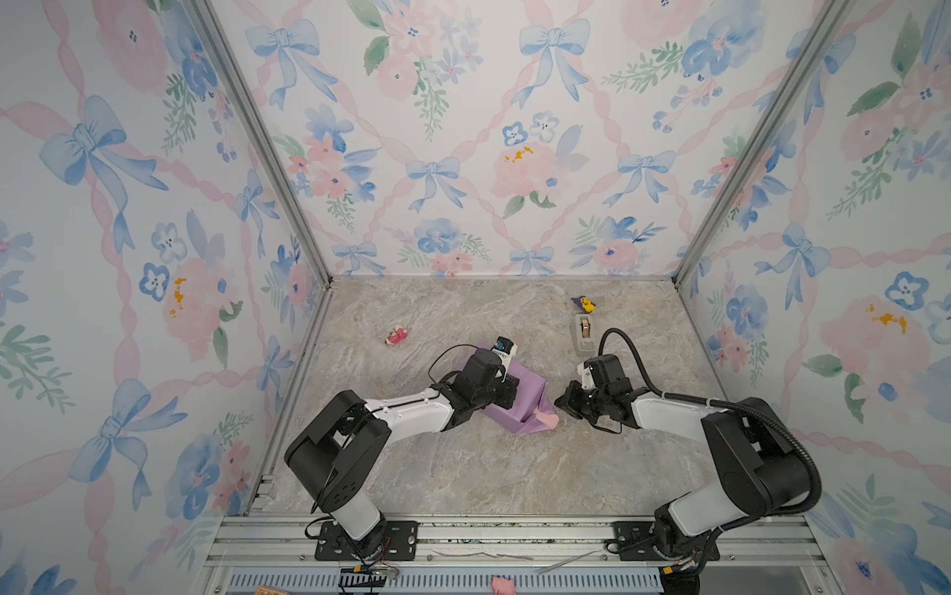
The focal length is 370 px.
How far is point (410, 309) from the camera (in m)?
1.164
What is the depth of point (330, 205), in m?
1.070
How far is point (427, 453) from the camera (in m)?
0.880
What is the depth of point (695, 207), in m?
1.087
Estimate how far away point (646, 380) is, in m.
0.683
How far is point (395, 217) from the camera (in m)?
1.109
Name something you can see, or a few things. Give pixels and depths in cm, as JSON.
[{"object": "red pink toy figure", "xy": [399, 333], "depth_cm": 106.6}, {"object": "yellow purple toy figure", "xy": [588, 306], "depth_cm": 114.5}]
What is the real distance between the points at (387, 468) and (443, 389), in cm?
30.4
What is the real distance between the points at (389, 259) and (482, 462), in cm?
71.7
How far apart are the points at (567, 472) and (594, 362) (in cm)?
27.4
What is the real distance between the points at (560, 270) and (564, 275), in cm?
2.9
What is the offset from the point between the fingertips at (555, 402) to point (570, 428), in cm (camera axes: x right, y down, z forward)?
3.0, 5.8, -2.9
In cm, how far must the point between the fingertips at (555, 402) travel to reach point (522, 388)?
10.9
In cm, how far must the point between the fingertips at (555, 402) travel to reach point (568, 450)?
12.0
